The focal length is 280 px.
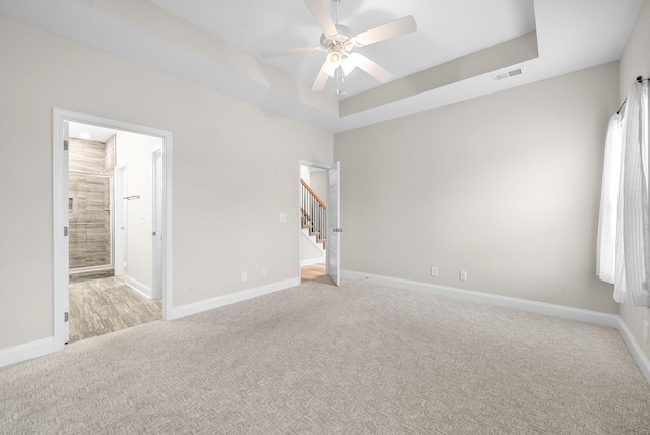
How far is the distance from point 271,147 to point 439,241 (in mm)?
2936

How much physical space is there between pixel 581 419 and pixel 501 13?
3268mm

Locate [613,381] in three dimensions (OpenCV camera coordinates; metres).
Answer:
(2.07, 1.17, 2.00)

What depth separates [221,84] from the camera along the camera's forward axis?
3455 mm

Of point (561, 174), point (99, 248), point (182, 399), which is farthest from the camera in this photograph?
point (99, 248)

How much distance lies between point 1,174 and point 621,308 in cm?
581

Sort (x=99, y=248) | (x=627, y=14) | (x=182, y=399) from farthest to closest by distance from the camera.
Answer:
1. (x=99, y=248)
2. (x=627, y=14)
3. (x=182, y=399)

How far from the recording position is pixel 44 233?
7.93 feet

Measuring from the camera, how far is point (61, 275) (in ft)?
8.17

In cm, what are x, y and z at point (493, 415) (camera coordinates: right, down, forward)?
(100, 118, 167)

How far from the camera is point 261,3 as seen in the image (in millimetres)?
2527

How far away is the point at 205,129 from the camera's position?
3.55 meters

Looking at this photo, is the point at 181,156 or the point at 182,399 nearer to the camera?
the point at 182,399

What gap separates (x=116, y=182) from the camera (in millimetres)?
5551

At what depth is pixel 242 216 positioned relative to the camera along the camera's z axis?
156 inches

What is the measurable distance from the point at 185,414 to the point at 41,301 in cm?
182

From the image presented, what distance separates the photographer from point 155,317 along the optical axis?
10.9ft

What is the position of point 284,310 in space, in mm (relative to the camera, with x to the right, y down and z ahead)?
(-505, 1170, 3518)

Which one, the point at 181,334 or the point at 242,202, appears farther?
the point at 242,202

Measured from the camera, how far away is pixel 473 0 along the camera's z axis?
2.49 metres

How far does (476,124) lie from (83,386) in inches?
193

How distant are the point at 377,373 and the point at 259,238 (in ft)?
8.68

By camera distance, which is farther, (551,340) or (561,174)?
(561,174)
